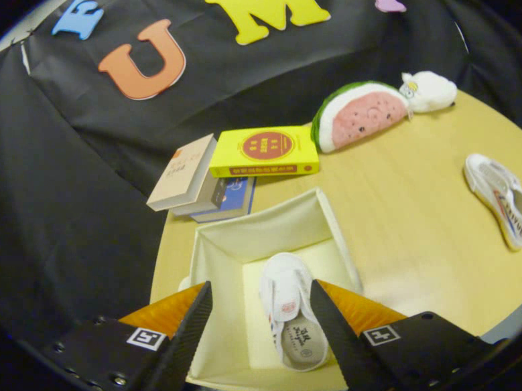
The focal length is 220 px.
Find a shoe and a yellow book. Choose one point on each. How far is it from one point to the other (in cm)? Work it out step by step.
Shoe: pixel (287, 278), depth ≈ 32.1 cm
Yellow book: pixel (260, 151), depth ≈ 52.2 cm
Offset across the image ≈ 27.6 cm
Depth offset = 52.2 - 32.1 = 20.1 cm
Total distance = √(offset across the image² + depth offset²) = √(27.6² + 20.1²) = 34.1 cm
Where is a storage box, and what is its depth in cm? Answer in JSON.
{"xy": [236, 341], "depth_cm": 25.5}
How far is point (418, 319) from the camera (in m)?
0.062
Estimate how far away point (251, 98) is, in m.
0.690
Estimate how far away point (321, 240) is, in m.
0.355
